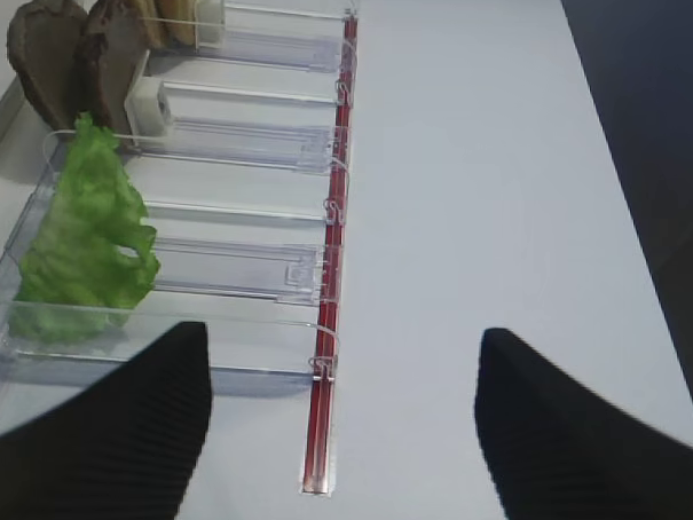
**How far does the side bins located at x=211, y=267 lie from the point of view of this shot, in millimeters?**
335 mm

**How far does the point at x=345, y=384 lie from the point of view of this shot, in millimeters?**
301 mm

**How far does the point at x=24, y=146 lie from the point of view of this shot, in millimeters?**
378 mm

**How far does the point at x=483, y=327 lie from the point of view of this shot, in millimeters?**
327 mm

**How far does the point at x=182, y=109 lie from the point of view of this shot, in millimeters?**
411 mm

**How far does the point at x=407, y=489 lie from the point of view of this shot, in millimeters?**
274 mm

